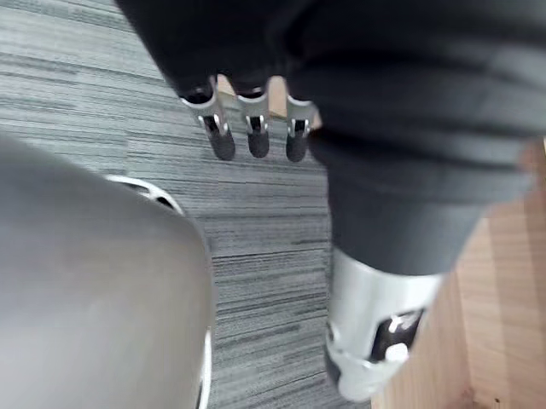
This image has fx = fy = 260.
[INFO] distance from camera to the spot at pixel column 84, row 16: 52.4 centimeters
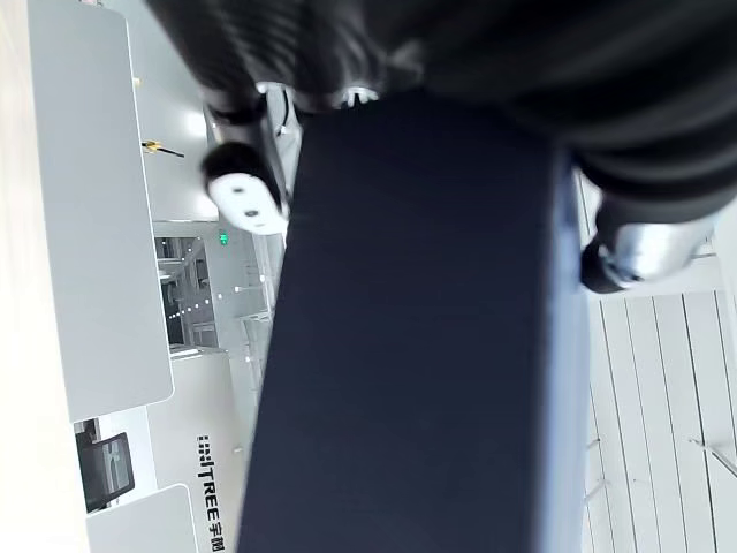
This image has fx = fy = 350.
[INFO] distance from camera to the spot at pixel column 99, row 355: 81.7 centimeters
